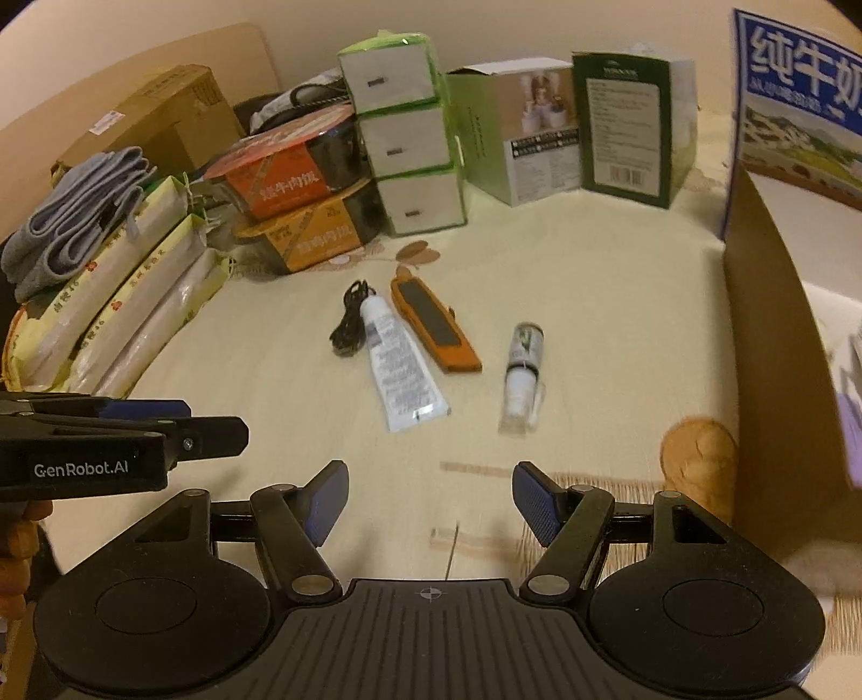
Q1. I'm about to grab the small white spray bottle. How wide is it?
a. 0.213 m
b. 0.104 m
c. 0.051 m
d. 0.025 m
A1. d

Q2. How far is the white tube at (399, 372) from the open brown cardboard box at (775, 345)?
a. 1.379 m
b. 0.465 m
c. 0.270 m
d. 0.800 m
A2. c

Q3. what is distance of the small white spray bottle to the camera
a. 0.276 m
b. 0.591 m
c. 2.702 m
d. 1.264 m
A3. a

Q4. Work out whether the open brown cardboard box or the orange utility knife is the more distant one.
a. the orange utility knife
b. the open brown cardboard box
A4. a

